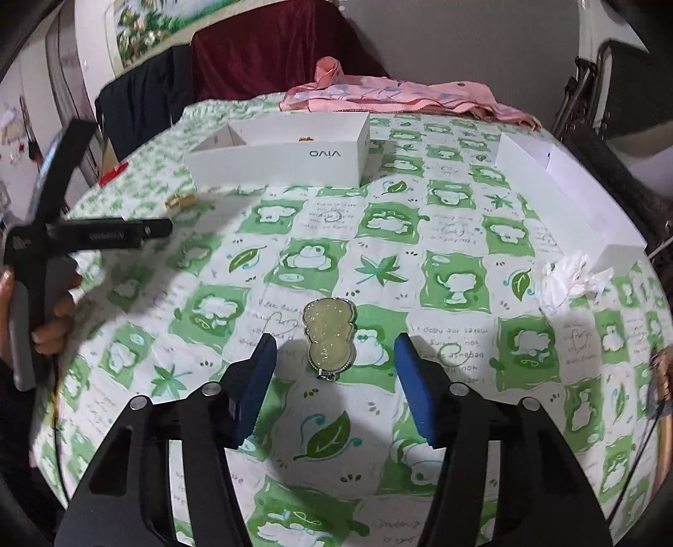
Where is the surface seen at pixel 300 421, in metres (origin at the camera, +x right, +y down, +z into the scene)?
(-0.016, 0.066, 0.102)

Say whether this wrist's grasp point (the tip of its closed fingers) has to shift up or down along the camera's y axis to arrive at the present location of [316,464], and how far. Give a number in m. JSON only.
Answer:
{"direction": "down", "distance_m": 0.044}

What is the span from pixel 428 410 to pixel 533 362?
89 mm

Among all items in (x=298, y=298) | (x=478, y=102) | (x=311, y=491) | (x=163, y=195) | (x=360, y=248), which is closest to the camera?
(x=311, y=491)

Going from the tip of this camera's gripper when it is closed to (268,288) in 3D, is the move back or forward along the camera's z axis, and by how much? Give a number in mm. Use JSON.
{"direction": "forward", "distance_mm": 25}

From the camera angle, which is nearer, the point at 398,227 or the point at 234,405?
the point at 234,405

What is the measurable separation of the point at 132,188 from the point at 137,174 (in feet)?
0.229

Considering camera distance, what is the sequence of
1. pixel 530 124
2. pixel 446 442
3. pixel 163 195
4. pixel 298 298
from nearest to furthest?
pixel 446 442 < pixel 298 298 < pixel 163 195 < pixel 530 124

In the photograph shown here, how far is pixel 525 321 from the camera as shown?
12.0 cm

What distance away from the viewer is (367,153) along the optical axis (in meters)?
0.251

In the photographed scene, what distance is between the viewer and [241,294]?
0.499ft

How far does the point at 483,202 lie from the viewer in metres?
0.193

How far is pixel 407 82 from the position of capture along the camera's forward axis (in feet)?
1.897

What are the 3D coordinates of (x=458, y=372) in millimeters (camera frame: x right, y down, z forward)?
(60, 47, 109)

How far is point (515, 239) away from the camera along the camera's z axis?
0.163m

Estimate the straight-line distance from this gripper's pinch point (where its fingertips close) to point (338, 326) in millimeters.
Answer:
11

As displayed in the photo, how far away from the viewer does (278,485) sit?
0.082 meters

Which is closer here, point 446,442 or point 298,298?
point 446,442

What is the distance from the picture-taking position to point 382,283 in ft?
0.486

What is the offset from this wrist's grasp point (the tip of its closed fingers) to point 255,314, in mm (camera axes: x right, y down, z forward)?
(-46, -14, 13)

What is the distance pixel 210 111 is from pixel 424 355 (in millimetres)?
769

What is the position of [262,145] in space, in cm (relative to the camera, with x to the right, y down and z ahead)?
(-6.4, -11.6, 20.2)

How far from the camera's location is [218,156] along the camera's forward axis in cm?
21.8

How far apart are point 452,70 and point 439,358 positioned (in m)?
0.838

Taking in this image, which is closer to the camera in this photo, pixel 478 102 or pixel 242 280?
pixel 242 280

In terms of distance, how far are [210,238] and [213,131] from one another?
0.360 metres

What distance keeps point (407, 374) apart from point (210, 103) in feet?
2.714
